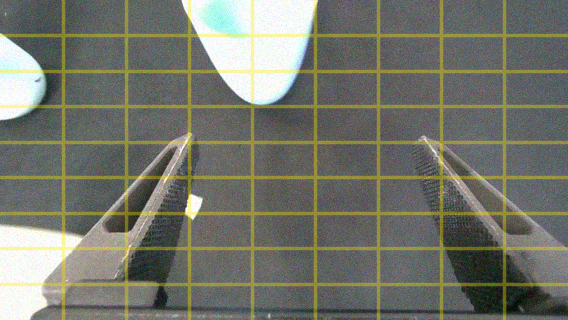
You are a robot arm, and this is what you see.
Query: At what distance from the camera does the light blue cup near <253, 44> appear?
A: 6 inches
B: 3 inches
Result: A: 6 inches
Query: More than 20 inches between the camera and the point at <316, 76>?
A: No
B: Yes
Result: A: No
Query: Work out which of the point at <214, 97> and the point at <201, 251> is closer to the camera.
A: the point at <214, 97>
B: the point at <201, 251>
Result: B: the point at <201, 251>
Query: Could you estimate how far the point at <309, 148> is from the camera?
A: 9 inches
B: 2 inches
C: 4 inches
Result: A: 9 inches
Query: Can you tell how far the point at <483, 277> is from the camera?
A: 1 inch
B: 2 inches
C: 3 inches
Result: C: 3 inches
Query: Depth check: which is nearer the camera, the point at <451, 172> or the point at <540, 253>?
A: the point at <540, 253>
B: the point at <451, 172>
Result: A: the point at <540, 253>
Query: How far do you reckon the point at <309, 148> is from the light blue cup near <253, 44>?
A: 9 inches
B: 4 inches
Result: B: 4 inches
